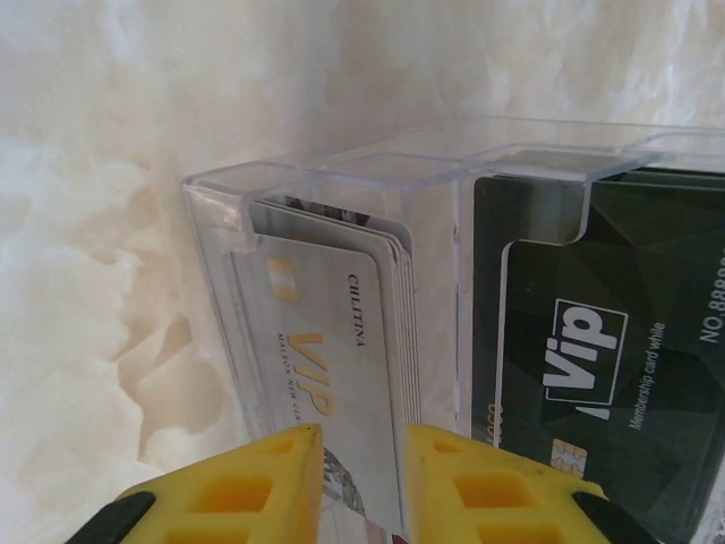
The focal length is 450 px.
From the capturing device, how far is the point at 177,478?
0.068m

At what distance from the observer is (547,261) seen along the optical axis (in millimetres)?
94

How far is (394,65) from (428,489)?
4.60 inches

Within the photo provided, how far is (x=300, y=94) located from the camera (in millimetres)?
121

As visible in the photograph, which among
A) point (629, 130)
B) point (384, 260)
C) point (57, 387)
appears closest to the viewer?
point (384, 260)

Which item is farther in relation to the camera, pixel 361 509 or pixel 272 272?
pixel 361 509

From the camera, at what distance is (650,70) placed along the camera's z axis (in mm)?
205

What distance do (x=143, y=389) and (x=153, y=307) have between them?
0.97 inches

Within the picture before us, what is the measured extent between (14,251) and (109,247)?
0.019 metres

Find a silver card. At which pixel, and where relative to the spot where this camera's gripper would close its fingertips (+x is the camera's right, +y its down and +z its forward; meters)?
(330,387), offset (-0.009, -0.008, 0.018)

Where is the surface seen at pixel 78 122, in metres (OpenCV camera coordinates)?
(-0.062, -0.034, 0.097)

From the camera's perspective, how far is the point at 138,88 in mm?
101

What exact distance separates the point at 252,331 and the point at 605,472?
0.323ft

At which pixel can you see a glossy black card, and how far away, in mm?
[589, 341], 99 mm

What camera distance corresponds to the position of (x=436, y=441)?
81 millimetres

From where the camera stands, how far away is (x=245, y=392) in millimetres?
136

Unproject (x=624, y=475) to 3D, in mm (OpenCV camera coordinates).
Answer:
(65, 49, 109)

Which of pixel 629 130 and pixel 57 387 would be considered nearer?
pixel 57 387

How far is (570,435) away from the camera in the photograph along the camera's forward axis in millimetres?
114

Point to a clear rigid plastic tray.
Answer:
(341,183)
